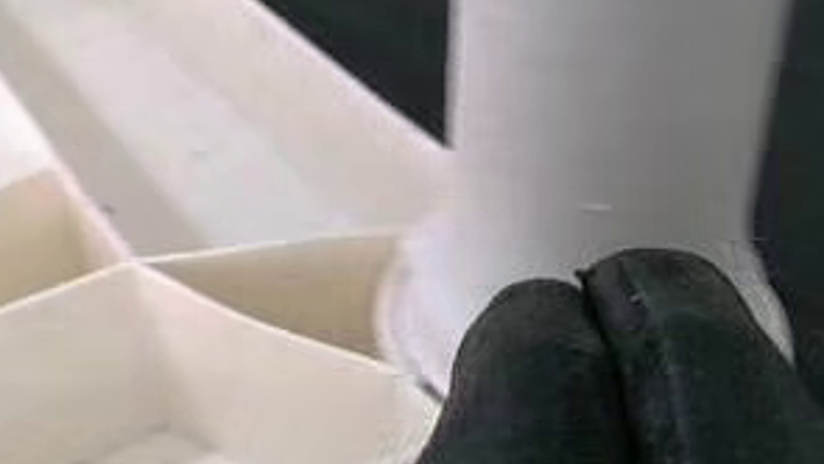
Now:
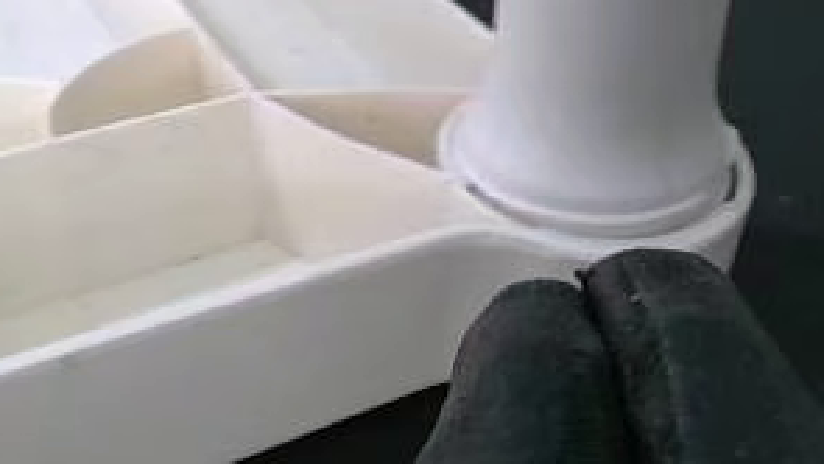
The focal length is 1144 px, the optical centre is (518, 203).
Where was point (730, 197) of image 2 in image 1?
hidden
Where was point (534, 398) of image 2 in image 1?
on the gripper
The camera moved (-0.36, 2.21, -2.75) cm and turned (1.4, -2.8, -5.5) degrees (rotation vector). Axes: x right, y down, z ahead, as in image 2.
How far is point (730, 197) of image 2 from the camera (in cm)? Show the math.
Same point in image 1: hidden, so can't triangulate
Depth by eye ≈ 18.9 cm
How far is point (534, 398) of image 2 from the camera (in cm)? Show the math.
Same point in image 1: it moves with the camera, so can't triangulate
Depth by eye ≈ 7.1 cm
